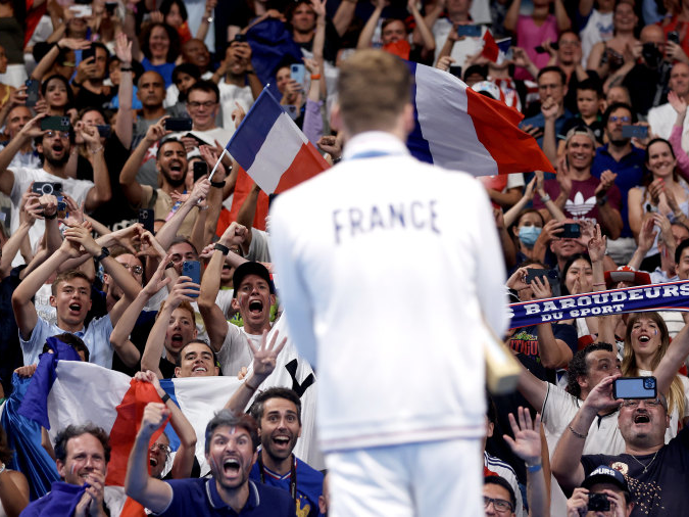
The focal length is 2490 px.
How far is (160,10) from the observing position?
27763mm

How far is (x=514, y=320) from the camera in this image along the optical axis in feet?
45.5

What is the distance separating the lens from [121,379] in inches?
559

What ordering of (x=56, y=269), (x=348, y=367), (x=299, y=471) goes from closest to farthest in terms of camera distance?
(x=348, y=367) < (x=299, y=471) < (x=56, y=269)

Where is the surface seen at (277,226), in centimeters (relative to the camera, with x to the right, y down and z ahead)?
(-19, -9, 686)

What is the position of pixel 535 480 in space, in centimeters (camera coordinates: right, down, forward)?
(88, 102, 1147)

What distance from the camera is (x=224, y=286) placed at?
61.3 feet

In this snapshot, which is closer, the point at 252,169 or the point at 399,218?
the point at 399,218

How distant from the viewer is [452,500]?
6.54 metres

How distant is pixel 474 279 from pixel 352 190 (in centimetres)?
41

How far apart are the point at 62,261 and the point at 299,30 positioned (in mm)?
9951

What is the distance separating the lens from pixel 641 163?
73.9 feet

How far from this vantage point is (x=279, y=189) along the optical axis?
1637 centimetres

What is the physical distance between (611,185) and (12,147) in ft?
17.1

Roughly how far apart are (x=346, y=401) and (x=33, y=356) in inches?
381

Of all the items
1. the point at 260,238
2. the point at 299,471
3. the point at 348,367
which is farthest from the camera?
the point at 260,238

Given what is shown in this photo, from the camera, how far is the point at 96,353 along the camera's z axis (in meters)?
16.2

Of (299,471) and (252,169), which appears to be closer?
(299,471)

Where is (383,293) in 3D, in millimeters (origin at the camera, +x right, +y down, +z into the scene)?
(102, 93, 6570)

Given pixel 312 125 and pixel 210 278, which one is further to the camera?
pixel 312 125

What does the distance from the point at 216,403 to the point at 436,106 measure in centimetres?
293

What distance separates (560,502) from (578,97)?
1062 centimetres

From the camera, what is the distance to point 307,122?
21.8 metres
